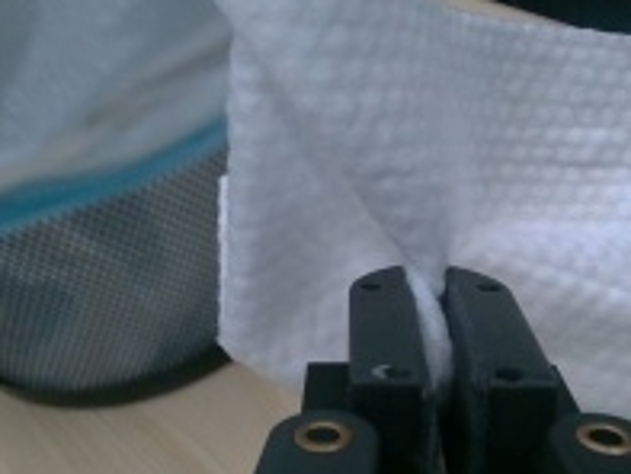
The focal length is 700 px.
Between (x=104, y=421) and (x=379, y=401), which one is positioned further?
(x=104, y=421)

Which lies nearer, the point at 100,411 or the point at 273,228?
the point at 273,228

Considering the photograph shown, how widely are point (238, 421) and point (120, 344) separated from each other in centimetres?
5.7

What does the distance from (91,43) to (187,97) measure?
0.03 metres

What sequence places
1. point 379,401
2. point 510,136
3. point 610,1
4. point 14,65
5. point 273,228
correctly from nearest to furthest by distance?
point 379,401
point 273,228
point 510,136
point 14,65
point 610,1

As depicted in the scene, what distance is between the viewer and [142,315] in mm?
273

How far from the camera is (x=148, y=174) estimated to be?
18.3 cm

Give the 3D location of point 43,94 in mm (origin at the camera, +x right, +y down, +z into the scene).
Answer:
(-60, -32, 160)

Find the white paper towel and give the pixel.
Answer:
(478, 142)

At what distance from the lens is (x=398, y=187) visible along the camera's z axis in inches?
4.06

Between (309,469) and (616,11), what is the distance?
5.814 feet

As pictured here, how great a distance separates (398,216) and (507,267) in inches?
0.88

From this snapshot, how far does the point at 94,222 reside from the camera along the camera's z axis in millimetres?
241

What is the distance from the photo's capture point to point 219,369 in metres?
0.31

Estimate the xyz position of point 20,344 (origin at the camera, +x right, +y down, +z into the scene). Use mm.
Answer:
(-114, 42, 274)

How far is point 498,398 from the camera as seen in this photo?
0.07 meters

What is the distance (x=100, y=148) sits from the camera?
169 mm

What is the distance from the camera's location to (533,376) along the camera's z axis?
0.238ft
